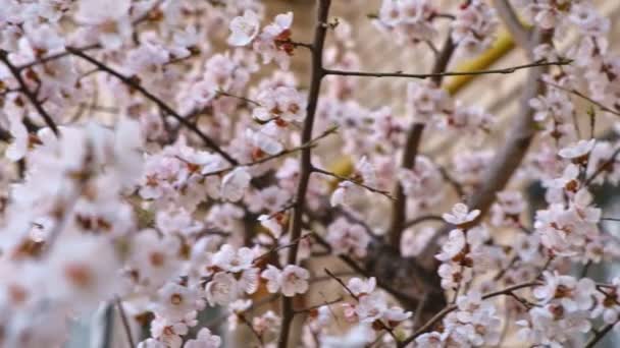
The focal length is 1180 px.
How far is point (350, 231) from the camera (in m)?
0.98
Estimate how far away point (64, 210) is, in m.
0.49
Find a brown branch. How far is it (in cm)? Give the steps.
Location: (448, 72)
Endpoints: (327, 74), (570, 62)
Apparent size = √((570 - 327)² + (74 - 62)²) = 243 px
Actual size ≈ 14.6 cm
Distance from the camera = focal length · actual size / apparent size = 1180 · 14.6 / 243 = 70.9 cm
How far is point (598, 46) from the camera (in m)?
0.87
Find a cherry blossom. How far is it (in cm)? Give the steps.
Location: (287, 280)
Endpoints: (261, 276), (307, 282)
Apparent size = √((307 - 261)² + (282 - 276)²) = 46 px
Actual size ≈ 2.8 cm
Distance from the camera = focal length · actual size / apparent size = 1180 · 2.8 / 46 = 71.8 cm
